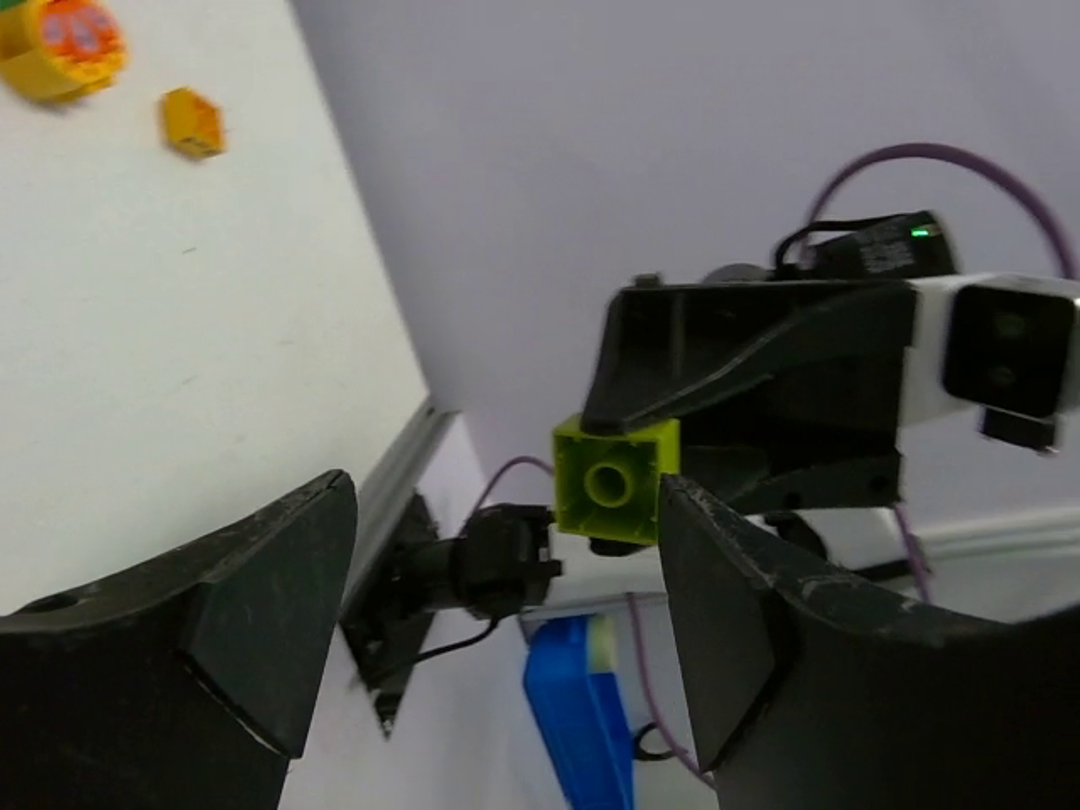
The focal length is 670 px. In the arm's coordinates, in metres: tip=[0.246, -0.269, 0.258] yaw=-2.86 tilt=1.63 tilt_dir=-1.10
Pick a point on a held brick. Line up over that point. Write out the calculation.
Held brick: at (616, 480)
Going straight down, the gripper lands: left of the image
Gap right in the image ≈ 0.043 m
Gap up in the image ≈ 0.037 m
Image right, in the arm's axes = (cos(yaw), sin(yaw)) = (cos(-2.86), sin(-2.86)) = (-0.961, -0.278)
Image up, in the arm's axes = (-sin(yaw), cos(yaw)) = (0.278, -0.961)
Move = gap right × image right + gap up × image up = 0.043 × (-0.961, -0.278) + 0.037 × (0.278, -0.961) = (-0.031, -0.048) m
Goal = tip + move = (0.246, -0.269) + (-0.031, -0.048) = (0.215, -0.317) m
Length of the move = √((-0.031)² + (-0.048)²) = 0.057 m
Lined up already (within 0.02 m)? 0.057 ≥ 0.02, so no
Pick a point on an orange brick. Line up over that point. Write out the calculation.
Orange brick: at (191, 122)
Going straight down, the gripper lands: left of the image
Gap right in the image ≈ -0.053 m, ignoring height (the point only appears right of the landing spot because of the viewpoint)
Gap up in the image ≈ 0.334 m
Image right, in the arm's axes = (cos(yaw), sin(yaw)) = (cos(-2.86), sin(-2.86)) = (-0.961, -0.278)
Image up, in the arm's axes = (-sin(yaw), cos(yaw)) = (0.278, -0.961)
Move = gap right × image right + gap up × image up = -0.053 × (-0.961, -0.278) + 0.334 × (0.278, -0.961) = (0.144, -0.306) m
Goal = tip + move = (0.246, -0.269) + (0.144, -0.306) = (0.390, -0.575) m
Length of the move = √(0.144² + (-0.306)²) = 0.338 m
Lined up already (within 0.02 m)? 0.338 ≥ 0.02, so no
